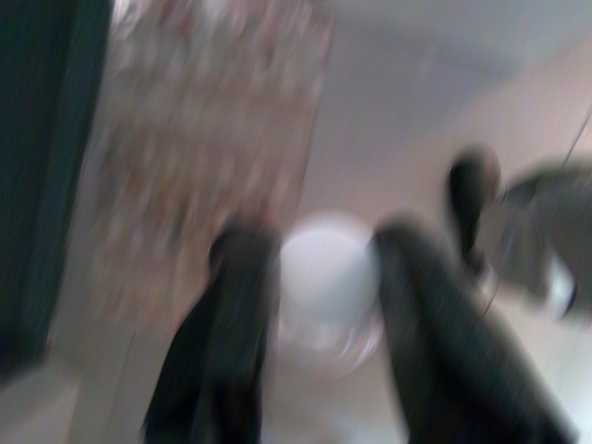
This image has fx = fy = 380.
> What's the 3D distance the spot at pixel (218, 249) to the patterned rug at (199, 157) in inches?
24.3 inches
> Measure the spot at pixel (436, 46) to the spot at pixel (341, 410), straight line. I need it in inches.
25.0 inches
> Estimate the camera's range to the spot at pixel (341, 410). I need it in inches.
26.9 inches
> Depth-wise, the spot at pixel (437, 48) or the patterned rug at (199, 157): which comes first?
the spot at pixel (437, 48)
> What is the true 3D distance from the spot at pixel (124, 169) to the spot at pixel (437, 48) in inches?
23.0 inches
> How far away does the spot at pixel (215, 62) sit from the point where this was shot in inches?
25.1 inches
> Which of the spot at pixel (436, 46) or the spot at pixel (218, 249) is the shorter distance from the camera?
the spot at pixel (218, 249)
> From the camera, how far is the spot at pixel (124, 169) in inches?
27.9 inches
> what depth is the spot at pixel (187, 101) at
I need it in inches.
26.0 inches
